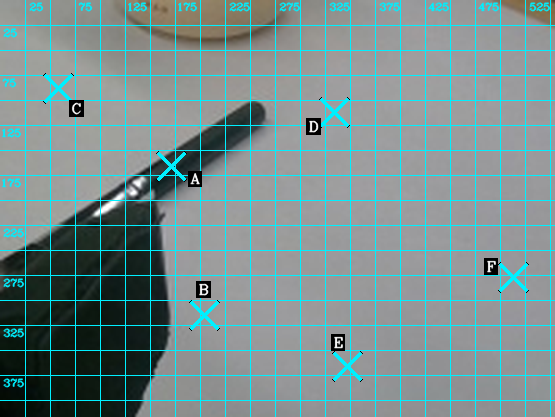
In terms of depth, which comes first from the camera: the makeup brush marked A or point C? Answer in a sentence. Of the makeup brush marked A and point C, the shallower in depth is the makeup brush marked A.
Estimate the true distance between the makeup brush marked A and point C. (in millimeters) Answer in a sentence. The real-world distance between the makeup brush marked A and point C is approximately 88 mm.
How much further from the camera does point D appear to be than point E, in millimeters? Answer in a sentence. The distance from the camera to point D exceeds that to point E by 103 mm.
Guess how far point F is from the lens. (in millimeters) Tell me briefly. From the lens, point F is about 224 mm away.
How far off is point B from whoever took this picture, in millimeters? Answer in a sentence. The z-distance from the camera to point B is 207 mm.
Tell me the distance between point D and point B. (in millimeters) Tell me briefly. Straight-line distance, point D to point B: 136 mm.
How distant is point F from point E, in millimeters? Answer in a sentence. The real-world distance between point E and point F is approximately 80 mm.
